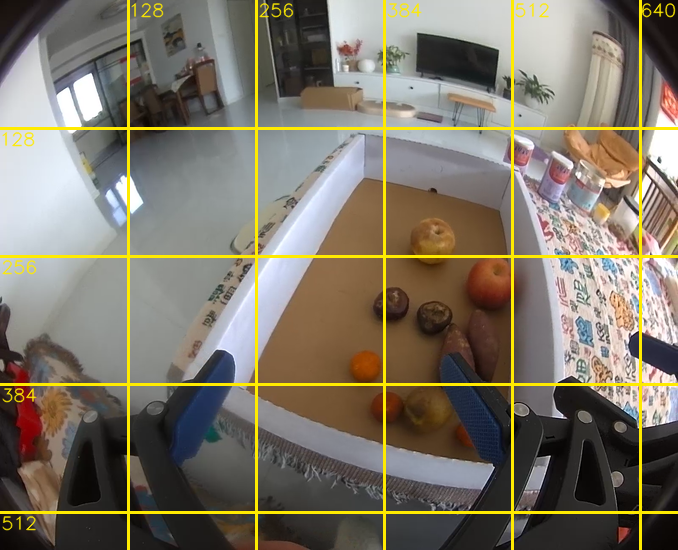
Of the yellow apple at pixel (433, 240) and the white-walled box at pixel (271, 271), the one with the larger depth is the yellow apple.
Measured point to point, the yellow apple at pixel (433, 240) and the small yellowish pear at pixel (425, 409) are 20.9 cm apart.
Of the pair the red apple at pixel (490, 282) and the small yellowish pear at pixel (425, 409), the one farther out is the red apple.
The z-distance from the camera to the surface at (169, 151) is 228.8 cm.
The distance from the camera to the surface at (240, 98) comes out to 337.0 cm.
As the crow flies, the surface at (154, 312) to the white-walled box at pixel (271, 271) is 114.5 cm.
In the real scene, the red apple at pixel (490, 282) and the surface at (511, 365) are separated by 10.5 cm, point to point.
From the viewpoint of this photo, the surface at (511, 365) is 25.0 cm away.
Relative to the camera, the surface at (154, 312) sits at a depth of 104.4 cm.
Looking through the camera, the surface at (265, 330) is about 28.6 cm away.
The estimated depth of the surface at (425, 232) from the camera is 32.8 cm.
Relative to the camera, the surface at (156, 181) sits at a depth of 185.7 cm.
